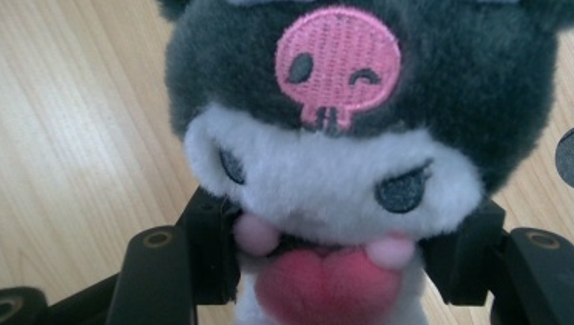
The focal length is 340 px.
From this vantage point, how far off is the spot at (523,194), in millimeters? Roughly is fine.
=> approximately 241 mm
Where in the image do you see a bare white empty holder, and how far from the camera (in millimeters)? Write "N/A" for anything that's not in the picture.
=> N/A
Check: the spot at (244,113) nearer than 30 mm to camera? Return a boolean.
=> false
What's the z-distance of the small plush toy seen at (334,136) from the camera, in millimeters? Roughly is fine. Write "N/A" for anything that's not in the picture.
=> approximately 66 mm
